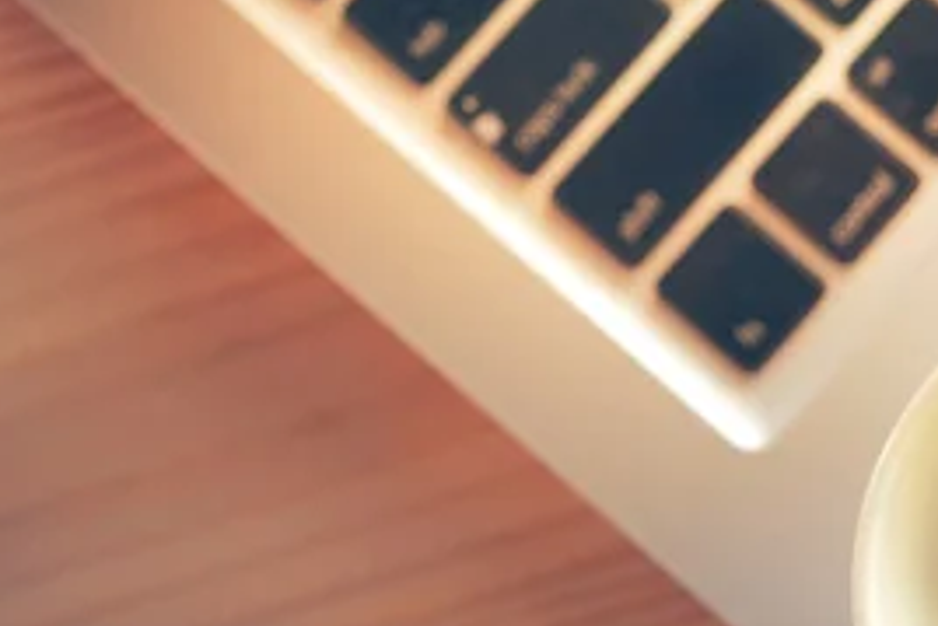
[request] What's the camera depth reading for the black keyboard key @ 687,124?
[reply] 0.399 m
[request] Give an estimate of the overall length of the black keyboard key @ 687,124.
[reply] 0.038 m
